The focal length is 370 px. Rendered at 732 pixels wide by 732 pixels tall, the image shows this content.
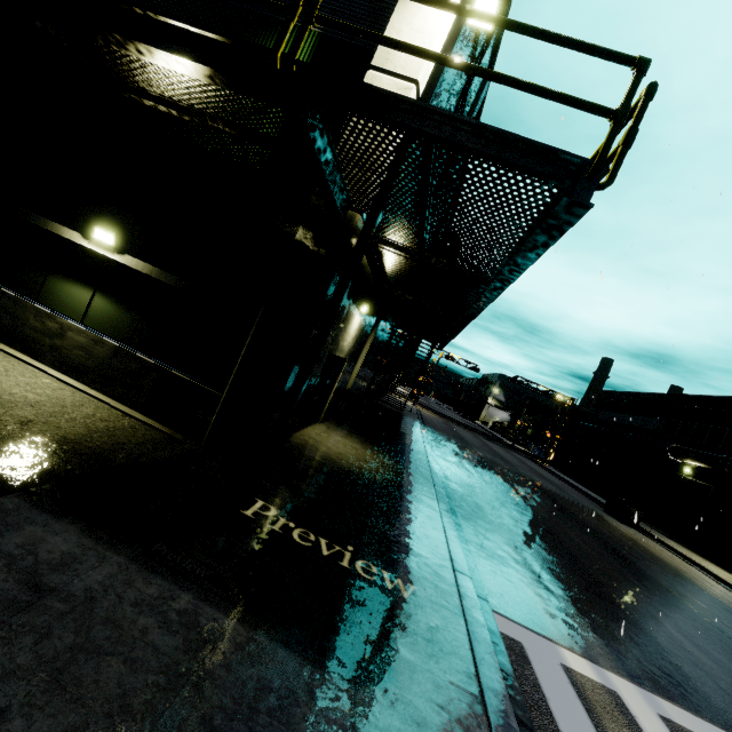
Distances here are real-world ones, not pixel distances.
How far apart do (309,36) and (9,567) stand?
8986 millimetres

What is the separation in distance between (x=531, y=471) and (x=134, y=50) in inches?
1346

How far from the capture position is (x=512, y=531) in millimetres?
10969

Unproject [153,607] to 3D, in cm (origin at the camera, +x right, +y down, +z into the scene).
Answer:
(-177, 201, 304)

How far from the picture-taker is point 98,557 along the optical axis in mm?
3295

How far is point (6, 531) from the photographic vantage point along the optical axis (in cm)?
315

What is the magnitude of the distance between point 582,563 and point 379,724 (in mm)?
10610

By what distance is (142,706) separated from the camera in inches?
92.0

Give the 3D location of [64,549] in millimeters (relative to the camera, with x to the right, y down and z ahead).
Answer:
(-2652, 1615, 3221)

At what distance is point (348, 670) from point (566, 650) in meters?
4.47

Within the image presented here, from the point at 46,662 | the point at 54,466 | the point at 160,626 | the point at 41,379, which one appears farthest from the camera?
the point at 41,379

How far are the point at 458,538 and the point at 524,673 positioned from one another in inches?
113

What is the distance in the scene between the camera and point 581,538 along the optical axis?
1419 centimetres

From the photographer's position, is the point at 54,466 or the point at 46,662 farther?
the point at 54,466

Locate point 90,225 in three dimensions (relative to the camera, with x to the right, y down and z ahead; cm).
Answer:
(-550, -280, 732)

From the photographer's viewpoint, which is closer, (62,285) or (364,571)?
(364,571)

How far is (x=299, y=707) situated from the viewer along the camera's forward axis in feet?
9.06

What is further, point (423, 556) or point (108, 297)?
point (108, 297)

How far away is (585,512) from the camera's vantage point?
21.2 meters

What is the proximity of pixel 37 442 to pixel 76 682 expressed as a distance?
3834 mm

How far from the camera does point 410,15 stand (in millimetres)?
6500

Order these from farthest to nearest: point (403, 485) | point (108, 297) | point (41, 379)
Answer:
point (403, 485) > point (108, 297) > point (41, 379)

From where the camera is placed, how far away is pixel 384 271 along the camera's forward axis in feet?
32.4
